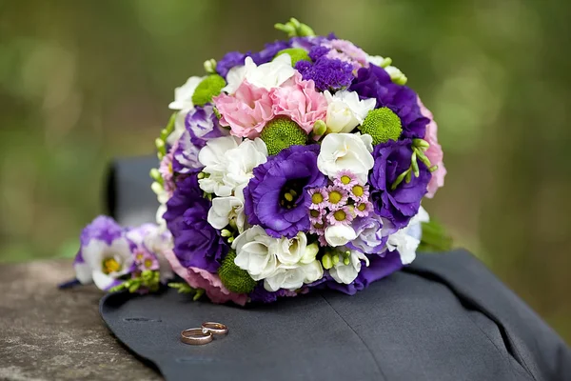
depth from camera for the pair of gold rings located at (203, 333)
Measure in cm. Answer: 71.0 centimeters
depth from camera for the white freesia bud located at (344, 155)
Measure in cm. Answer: 73.2 centimeters
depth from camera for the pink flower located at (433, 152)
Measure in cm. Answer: 78.2 centimeters
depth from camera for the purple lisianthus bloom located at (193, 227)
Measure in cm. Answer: 77.5 centimeters
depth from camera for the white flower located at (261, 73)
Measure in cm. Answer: 76.6 centimeters
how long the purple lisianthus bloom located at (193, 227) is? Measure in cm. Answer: 7.2 centimeters
